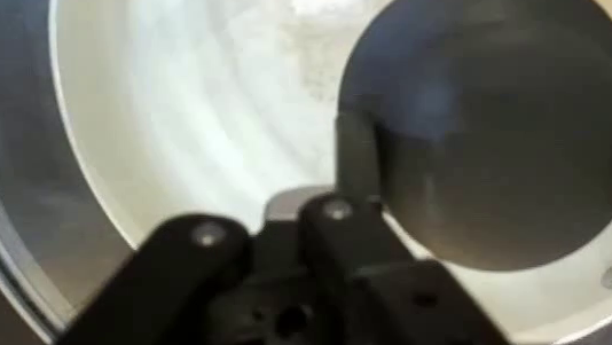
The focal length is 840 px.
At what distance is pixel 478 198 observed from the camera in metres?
0.16

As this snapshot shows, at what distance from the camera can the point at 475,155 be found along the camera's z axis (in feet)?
0.50

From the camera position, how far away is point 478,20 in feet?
0.50

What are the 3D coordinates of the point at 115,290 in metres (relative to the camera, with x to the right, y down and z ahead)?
(-0.023, 0.014, 0.108)

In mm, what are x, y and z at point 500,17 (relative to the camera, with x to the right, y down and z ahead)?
(36, -29, 153)

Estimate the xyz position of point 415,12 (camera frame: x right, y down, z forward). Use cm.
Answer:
(2.1, -3.1, 16.1)

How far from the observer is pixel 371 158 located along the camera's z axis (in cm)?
14.3

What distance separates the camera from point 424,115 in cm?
15.3

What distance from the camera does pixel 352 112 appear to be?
163mm

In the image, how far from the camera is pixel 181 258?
11.3 cm

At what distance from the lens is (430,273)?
0.10m

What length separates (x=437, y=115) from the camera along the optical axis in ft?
0.50
